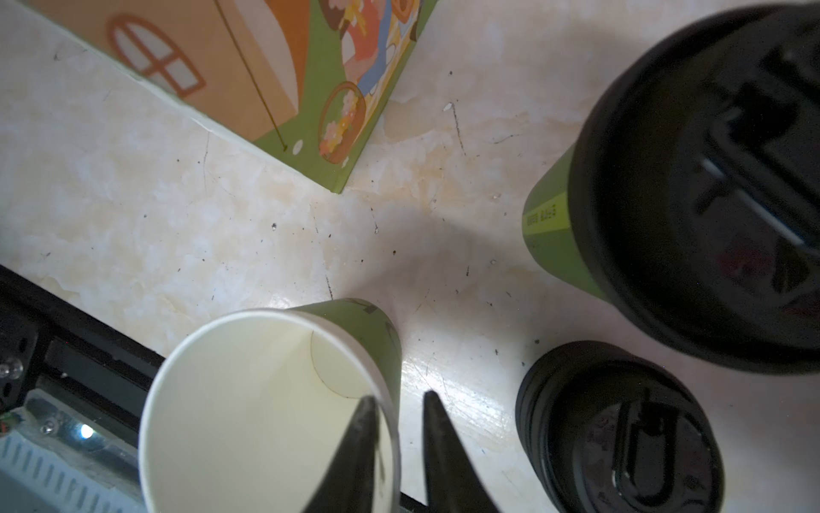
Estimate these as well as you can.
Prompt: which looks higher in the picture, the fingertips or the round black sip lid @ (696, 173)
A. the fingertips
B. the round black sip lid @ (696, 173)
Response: B.

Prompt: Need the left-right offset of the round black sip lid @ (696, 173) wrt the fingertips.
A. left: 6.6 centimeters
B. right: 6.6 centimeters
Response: B.

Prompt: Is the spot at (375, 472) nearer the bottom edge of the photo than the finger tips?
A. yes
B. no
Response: A.

